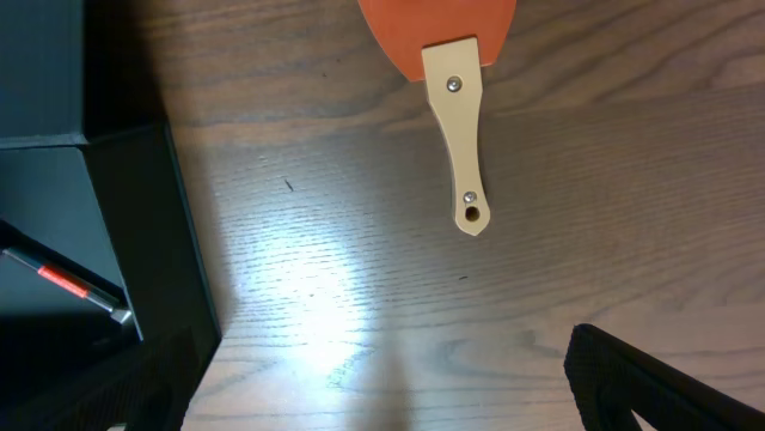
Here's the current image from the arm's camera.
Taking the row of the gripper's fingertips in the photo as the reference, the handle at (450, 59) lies above it.
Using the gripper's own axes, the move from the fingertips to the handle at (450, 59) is 4.1 centimeters right, 5.9 centimeters up and 17.8 centimeters forward.
